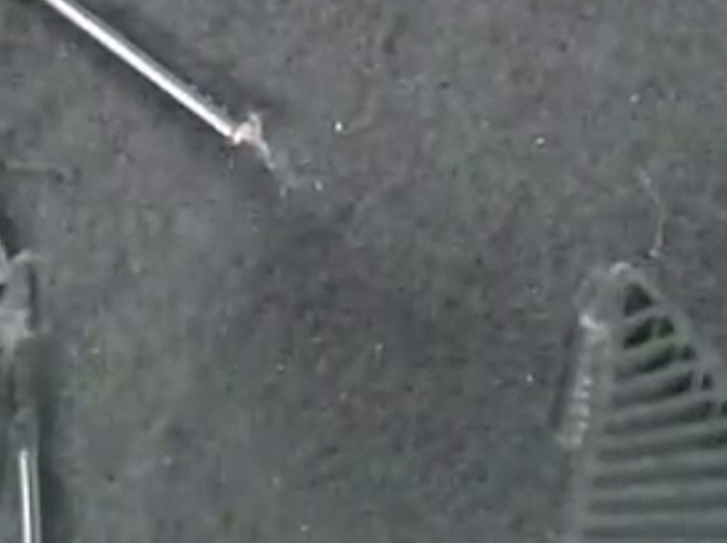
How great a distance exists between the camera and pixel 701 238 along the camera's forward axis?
0.170 m

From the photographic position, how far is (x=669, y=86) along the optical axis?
0.169 m

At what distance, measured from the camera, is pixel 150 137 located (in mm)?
160

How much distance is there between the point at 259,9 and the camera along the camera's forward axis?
16.2 cm

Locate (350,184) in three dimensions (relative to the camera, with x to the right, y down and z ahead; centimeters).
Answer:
(-0.2, -1.2, 16.4)

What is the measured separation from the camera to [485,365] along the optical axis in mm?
166

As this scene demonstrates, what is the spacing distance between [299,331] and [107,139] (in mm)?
36

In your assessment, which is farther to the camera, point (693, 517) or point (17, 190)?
point (17, 190)

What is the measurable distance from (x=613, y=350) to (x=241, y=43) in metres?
0.070

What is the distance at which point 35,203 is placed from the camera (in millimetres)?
158

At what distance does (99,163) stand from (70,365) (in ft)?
0.090

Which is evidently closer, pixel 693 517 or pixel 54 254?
pixel 693 517

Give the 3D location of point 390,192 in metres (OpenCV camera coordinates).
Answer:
(0.004, -0.010, 0.164)

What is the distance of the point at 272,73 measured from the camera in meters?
0.162

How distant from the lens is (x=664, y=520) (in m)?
0.099

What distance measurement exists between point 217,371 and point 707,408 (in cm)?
7.0

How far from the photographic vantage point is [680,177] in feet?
0.555

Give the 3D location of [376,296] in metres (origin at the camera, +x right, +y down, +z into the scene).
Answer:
(0.002, 0.003, 0.164)

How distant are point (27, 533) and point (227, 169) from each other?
5.5 centimetres

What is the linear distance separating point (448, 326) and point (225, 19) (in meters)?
0.051
